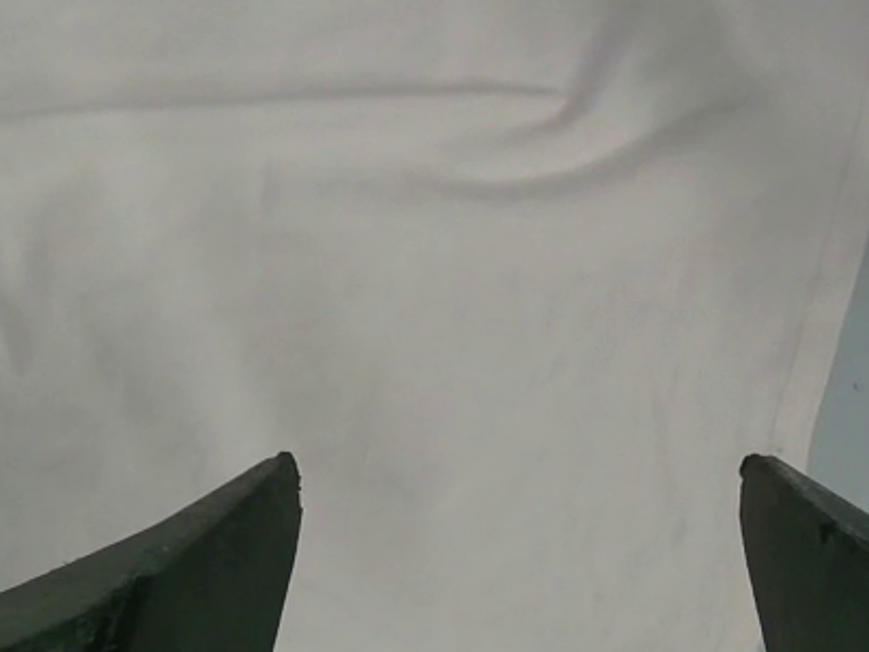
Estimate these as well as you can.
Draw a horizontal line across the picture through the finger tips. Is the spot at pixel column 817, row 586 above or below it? below
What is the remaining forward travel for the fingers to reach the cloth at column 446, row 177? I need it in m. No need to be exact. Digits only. 0.19
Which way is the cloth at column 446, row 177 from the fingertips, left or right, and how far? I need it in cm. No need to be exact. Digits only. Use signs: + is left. +3
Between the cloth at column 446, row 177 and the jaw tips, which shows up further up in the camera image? the cloth at column 446, row 177
